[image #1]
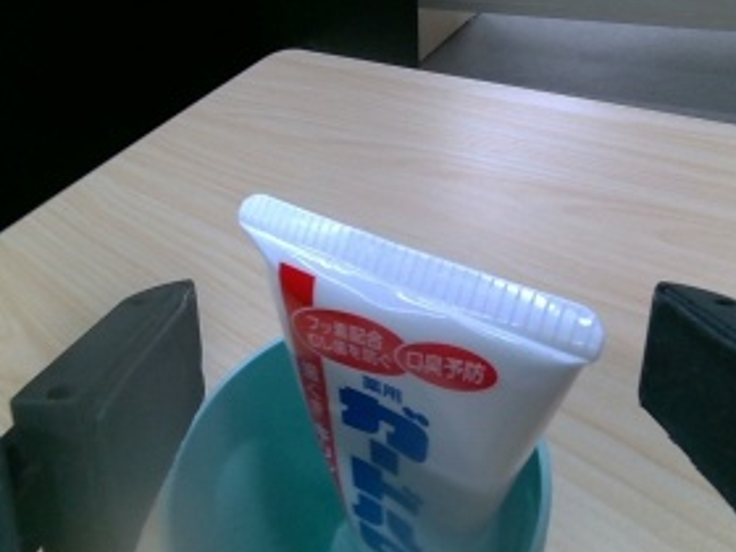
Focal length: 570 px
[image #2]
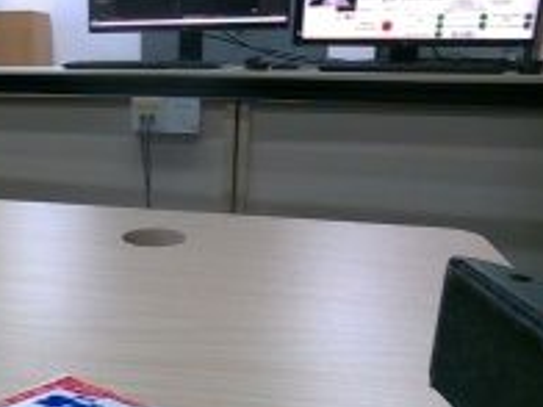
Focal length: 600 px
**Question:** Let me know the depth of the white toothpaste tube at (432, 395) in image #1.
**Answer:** approximately 8.7 centimeters

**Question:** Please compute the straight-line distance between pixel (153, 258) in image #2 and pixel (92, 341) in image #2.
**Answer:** approximately 13.0 centimeters

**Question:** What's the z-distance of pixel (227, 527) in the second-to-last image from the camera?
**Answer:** approximately 15.0 centimeters

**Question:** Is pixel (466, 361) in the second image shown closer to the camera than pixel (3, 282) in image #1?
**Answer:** yes

